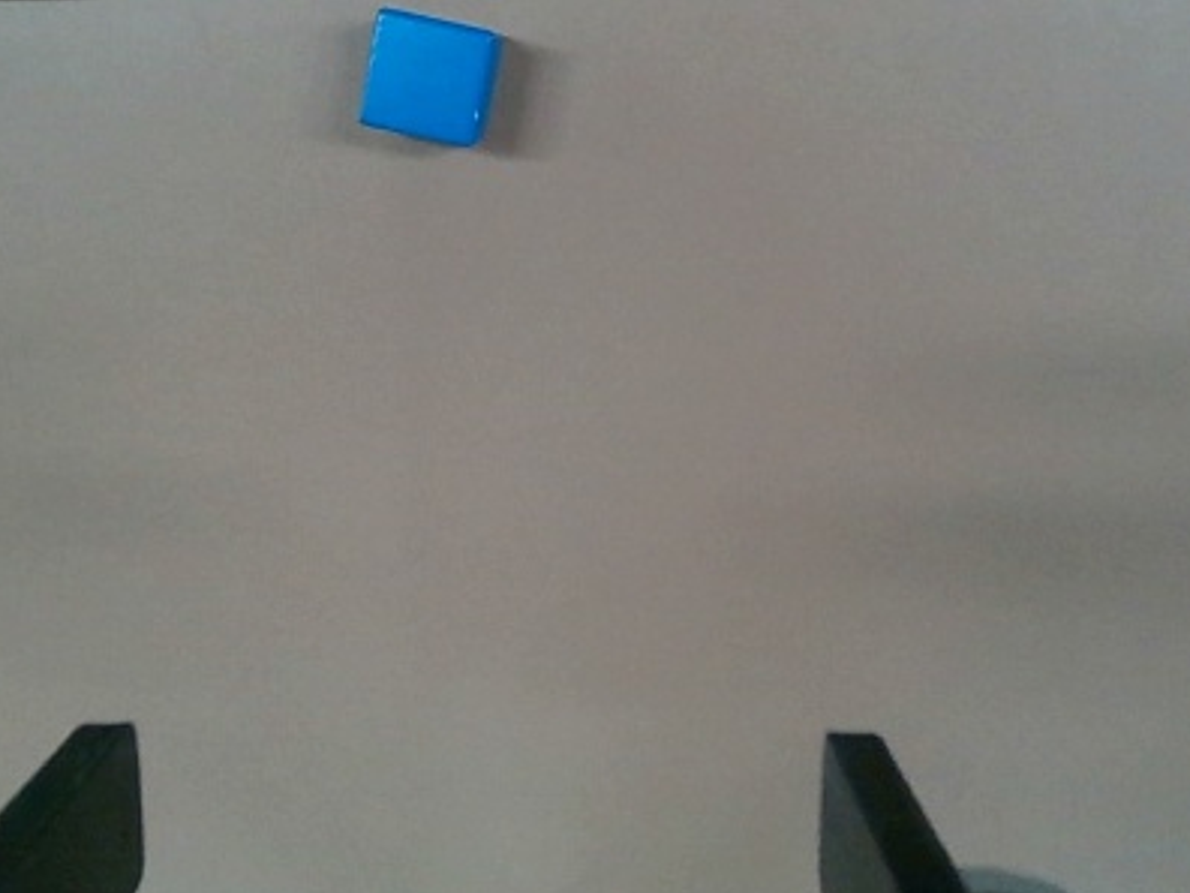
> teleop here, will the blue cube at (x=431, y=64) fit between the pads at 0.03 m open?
No.
